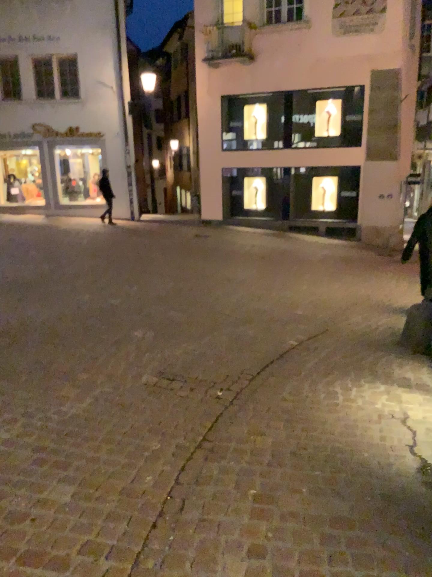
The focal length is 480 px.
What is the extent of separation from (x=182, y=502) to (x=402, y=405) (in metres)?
1.70

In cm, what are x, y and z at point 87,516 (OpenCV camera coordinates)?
(-52, 95, 197)

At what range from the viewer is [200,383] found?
11.4 feet

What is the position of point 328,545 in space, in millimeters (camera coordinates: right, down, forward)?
(424, 983, 1805)

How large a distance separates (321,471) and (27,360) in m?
2.40

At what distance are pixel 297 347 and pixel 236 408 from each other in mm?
1491

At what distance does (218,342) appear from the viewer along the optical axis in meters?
4.43

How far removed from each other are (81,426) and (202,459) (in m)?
0.75

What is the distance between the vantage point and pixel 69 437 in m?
2.58

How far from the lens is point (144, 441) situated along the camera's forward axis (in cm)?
259

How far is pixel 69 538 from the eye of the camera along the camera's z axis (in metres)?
1.84

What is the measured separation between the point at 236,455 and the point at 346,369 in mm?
1651

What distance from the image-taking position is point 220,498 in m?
2.12

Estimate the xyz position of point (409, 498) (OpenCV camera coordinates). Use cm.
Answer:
(85, 94, 210)

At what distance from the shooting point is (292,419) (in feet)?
9.55

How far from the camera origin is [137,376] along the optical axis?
3.51m

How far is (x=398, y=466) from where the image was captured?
7.75 ft
